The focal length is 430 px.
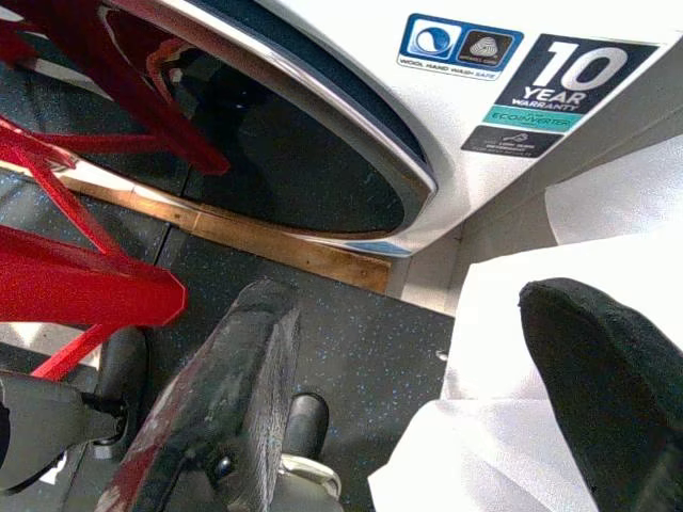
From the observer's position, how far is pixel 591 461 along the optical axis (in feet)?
0.255

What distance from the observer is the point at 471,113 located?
0.688 feet

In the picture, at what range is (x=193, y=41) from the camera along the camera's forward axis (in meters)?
0.178

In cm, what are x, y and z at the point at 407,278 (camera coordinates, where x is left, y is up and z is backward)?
(-12.0, -4.9, -77.0)

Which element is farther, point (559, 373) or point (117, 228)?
point (117, 228)

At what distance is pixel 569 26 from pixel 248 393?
0.166 meters

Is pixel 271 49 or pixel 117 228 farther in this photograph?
pixel 117 228

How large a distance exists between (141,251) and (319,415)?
37.2 cm

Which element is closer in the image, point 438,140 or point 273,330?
point 273,330

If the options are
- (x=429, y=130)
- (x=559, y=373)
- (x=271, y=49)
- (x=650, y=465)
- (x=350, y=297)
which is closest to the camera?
(x=650, y=465)

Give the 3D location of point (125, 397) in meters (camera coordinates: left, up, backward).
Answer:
(0.291, -0.197, -0.578)

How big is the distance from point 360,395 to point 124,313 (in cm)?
33.8

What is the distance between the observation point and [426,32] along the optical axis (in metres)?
0.164

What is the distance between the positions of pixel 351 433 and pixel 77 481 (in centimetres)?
38.7

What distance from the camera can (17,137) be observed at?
0.540 metres

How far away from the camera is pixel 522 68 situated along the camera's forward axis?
0.175m

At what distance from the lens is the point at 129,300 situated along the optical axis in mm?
509

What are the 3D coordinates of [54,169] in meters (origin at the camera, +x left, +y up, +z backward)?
(0.453, 0.131, -0.676)

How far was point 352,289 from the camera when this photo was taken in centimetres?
64.8

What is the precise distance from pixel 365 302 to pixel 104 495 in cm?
59.1

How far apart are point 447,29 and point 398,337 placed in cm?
50.8

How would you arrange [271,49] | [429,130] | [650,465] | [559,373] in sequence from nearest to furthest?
[650,465] < [559,373] < [271,49] < [429,130]

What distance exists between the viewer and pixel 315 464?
1.000 ft
